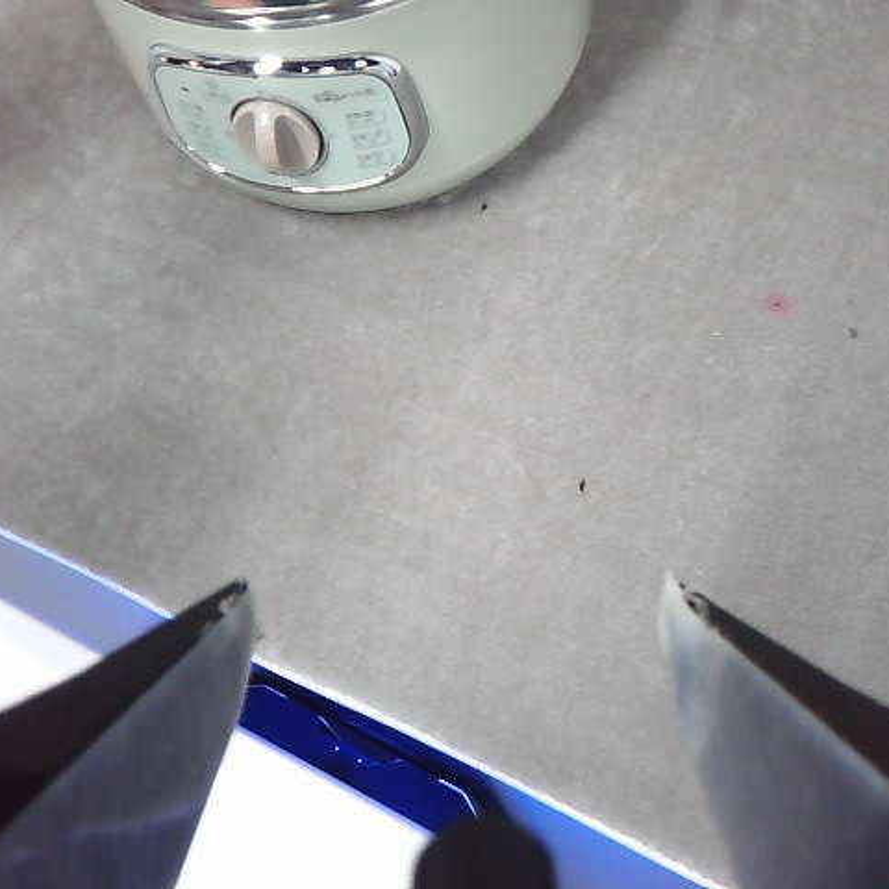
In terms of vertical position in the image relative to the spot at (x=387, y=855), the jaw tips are further up.
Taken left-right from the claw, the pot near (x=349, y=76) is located 4.9 centimeters to the left.
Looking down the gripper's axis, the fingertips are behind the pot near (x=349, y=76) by 25.6 centimeters.
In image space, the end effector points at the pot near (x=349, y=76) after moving up.
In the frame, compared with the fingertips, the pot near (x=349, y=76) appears higher.
